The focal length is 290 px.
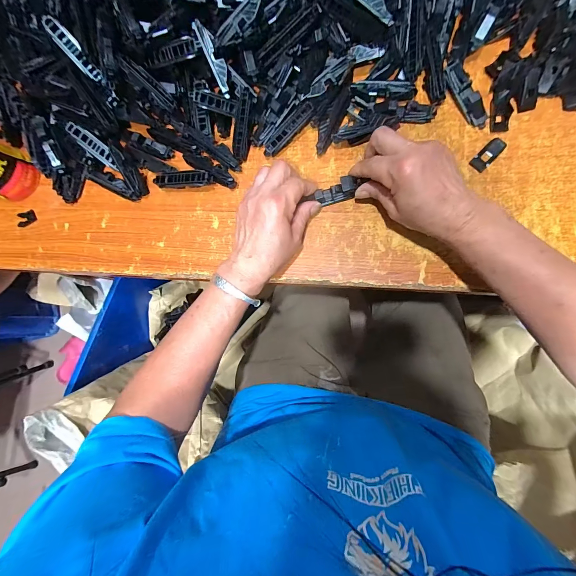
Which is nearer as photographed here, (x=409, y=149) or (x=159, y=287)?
(x=409, y=149)

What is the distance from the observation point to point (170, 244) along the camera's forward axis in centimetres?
38.5

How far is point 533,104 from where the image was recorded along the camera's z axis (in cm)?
33.3

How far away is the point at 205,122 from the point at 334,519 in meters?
0.441

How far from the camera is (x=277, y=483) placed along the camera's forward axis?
0.246 meters

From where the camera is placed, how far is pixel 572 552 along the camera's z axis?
0.386 metres

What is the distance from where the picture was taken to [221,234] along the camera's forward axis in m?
0.377

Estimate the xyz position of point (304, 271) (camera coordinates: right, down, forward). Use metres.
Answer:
(0.020, -0.020, 0.358)

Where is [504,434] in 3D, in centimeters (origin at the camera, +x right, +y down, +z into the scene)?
(46.4, 31.5, 62.6)

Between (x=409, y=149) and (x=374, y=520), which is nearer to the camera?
(x=374, y=520)

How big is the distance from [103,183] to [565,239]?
0.564 m

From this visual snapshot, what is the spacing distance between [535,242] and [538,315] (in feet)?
0.208

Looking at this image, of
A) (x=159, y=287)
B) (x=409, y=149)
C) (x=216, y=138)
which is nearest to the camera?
(x=409, y=149)

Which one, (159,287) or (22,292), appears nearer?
(159,287)

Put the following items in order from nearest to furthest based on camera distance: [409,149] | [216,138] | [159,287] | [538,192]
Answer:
[409,149]
[538,192]
[216,138]
[159,287]

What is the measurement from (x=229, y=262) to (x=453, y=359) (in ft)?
1.222

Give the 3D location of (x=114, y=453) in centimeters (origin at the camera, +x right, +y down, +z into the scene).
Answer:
(-14.6, 13.9, 24.6)

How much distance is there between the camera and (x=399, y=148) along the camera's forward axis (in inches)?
11.16

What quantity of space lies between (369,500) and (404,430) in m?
0.109

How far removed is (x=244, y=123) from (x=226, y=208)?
0.105m

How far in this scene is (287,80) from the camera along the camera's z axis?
351 millimetres

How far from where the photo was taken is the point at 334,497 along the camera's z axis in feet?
0.780

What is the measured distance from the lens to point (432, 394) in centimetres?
42.8
